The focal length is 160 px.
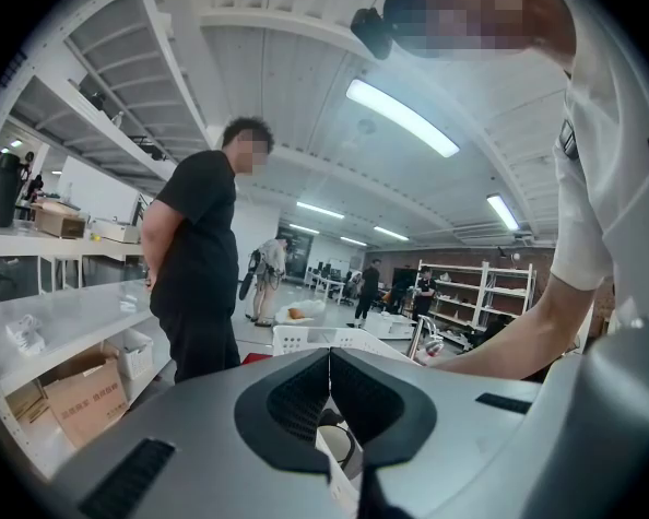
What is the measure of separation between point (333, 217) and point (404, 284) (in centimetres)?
298.5

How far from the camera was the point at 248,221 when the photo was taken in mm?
5187

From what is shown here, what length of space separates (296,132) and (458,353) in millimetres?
5000

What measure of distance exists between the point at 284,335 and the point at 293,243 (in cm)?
506.3

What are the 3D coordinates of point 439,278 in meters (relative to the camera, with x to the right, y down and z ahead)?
(3.283, 0.509, 4.117)

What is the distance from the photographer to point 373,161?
2.406 m

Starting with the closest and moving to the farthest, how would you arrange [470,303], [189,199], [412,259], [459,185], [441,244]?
[189,199], [459,185], [470,303], [441,244], [412,259]

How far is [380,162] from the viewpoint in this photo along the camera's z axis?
2377mm

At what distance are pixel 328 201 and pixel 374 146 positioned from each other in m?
2.446

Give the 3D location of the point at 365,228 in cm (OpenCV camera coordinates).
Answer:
(132.5, -100.2, 524.2)

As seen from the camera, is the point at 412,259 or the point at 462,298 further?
the point at 412,259

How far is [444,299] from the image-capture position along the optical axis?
11.934 ft

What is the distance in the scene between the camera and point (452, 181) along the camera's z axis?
2180 millimetres

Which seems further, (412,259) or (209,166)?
(412,259)

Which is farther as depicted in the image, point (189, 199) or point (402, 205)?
point (402, 205)

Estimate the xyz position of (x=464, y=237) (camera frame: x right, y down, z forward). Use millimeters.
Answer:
(3686, -613, 3554)

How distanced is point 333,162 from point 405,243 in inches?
150.73

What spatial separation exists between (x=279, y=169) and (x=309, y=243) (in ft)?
8.471

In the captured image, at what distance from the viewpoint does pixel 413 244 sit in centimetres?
508.7

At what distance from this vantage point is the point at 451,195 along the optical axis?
251.2 cm

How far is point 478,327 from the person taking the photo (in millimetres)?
2596

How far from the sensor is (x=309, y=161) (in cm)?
263.8

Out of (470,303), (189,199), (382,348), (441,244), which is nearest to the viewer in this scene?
(382,348)
